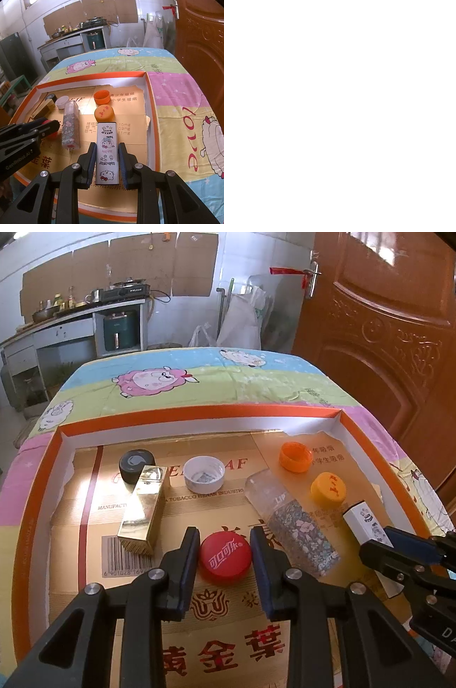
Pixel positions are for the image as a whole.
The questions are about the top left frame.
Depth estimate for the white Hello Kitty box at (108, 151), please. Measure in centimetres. 11.2 centimetres
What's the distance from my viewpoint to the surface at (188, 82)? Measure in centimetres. 21.3 centimetres
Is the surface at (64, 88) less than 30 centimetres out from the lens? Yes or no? yes
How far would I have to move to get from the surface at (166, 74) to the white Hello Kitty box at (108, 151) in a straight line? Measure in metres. 0.246 metres
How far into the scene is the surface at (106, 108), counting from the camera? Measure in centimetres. 15.8 centimetres
